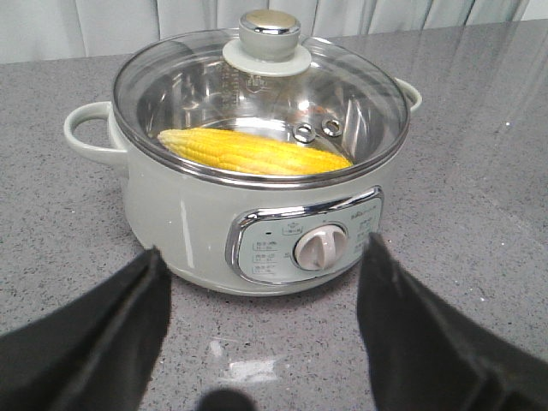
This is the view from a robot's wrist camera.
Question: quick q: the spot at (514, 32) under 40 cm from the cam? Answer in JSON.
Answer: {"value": false}

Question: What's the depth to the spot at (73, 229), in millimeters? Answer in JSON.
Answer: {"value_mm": 397}

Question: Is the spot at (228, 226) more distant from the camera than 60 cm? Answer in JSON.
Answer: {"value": false}

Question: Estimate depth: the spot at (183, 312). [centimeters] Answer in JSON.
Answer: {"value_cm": 34.1}

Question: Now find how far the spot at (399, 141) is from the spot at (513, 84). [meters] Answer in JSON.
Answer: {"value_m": 0.538}

